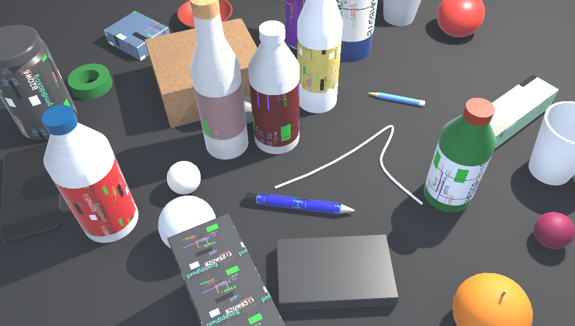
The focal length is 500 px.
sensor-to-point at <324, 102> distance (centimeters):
73.1
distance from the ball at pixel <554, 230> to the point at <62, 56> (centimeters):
77.8
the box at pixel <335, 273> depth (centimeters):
55.5
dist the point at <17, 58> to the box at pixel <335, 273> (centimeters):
46.3
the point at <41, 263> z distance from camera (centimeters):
59.2
